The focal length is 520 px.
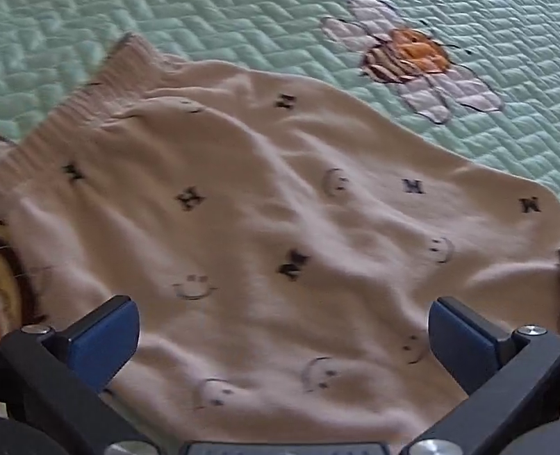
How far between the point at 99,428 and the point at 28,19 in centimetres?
30.4

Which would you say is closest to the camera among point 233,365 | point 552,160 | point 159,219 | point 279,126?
point 233,365

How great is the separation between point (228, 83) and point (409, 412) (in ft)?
0.619

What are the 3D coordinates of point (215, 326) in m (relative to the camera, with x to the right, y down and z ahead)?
(-0.024, 0.037, 0.193)

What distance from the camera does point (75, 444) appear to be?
69 millimetres

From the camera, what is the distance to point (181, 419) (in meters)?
0.166

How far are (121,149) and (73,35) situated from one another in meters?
0.124

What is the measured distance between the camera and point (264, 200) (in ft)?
0.726

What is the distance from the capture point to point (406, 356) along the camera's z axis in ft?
0.665

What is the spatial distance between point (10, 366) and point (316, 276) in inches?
5.57

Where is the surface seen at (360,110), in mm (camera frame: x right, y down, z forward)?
(45, -64, 279)

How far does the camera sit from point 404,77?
0.332m

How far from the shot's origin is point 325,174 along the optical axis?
0.247m

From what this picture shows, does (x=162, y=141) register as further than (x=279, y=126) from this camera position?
No

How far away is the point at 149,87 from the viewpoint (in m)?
0.241

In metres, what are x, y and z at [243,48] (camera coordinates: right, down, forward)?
(-0.023, -0.112, 0.314)

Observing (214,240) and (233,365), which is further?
(214,240)

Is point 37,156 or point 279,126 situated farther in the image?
point 279,126

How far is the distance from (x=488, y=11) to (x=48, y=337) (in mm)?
477

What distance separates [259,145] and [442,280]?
0.342ft

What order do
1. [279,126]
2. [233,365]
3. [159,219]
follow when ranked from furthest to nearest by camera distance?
[279,126]
[159,219]
[233,365]

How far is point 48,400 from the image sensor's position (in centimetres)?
7.5

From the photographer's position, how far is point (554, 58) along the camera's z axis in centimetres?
41.9
